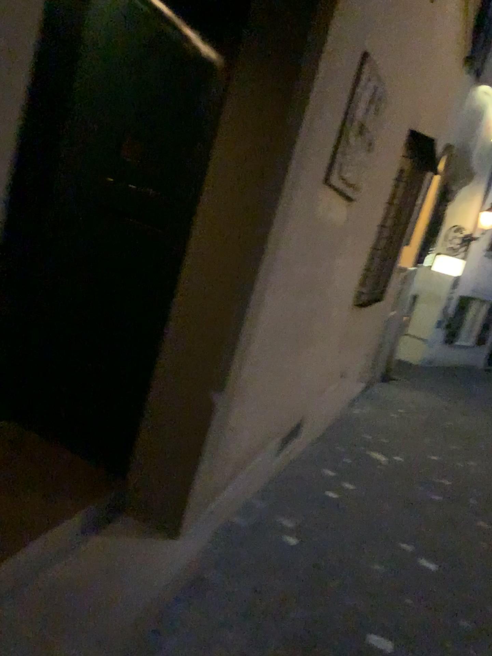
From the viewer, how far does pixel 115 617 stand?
178 cm

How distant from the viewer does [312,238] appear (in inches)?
114

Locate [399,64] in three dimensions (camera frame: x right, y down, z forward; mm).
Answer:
(1021, -1696, 3607)

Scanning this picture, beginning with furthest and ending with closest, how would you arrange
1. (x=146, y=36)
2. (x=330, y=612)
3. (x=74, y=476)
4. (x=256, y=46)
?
(x=330, y=612), (x=74, y=476), (x=146, y=36), (x=256, y=46)

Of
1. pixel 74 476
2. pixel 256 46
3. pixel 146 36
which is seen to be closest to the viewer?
pixel 256 46

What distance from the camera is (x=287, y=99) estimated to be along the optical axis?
1.92 metres

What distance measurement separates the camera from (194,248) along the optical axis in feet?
6.82

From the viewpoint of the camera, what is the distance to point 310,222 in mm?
2738

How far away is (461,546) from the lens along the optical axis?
3.99 meters

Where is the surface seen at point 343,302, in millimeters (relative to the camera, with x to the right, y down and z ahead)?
(821, -154, 4566)

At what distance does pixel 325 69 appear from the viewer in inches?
84.1

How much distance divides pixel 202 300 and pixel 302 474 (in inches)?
102

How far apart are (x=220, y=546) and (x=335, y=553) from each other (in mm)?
780

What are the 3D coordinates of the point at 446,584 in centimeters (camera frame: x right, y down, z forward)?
(119, 156, 323)

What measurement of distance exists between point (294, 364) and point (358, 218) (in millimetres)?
1222

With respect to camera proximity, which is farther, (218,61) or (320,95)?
(320,95)

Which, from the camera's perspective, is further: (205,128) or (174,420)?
(174,420)

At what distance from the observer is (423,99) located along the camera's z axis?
14.8 ft

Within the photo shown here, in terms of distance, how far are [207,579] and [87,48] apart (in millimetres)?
2237

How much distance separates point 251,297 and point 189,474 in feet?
2.54

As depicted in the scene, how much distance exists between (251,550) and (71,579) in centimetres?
109

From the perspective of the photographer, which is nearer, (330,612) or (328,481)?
(330,612)

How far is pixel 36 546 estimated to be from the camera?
196cm
